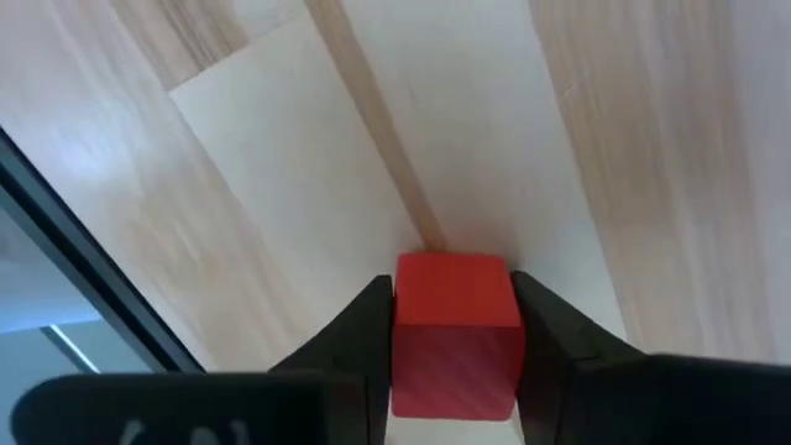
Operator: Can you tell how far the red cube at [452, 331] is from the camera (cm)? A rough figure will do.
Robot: 8 cm
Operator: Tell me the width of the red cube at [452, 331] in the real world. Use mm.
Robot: 26 mm
